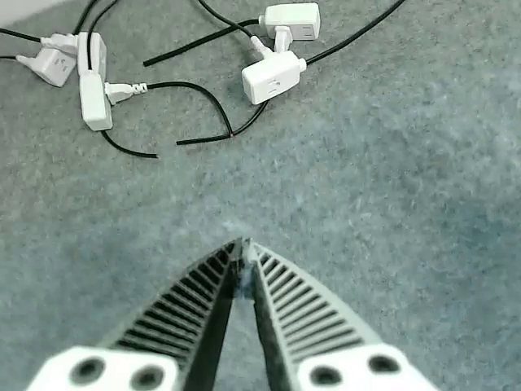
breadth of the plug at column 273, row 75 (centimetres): 3.2
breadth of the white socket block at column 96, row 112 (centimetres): 2.3
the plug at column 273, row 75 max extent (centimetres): 5.6
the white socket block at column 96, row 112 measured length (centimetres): 5.5
